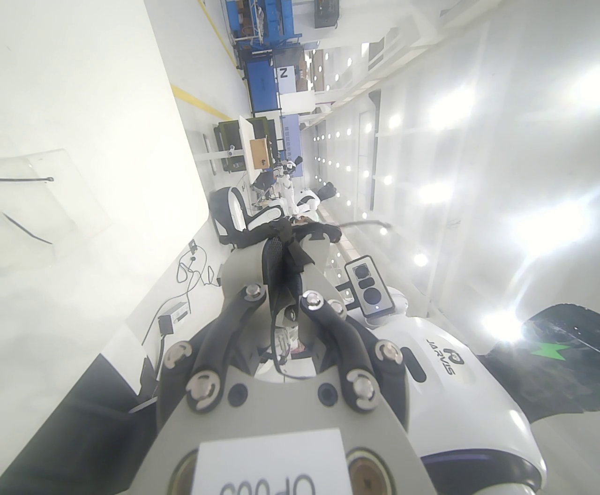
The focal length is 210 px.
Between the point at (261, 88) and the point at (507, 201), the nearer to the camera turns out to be the point at (507, 201).
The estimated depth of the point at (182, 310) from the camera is 156 centimetres.
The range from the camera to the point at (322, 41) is 481 centimetres.
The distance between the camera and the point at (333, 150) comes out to 697 centimetres.
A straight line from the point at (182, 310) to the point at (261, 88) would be 642 centimetres long.
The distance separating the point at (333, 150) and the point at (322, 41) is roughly 275 centimetres.
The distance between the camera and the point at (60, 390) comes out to 23 centimetres.
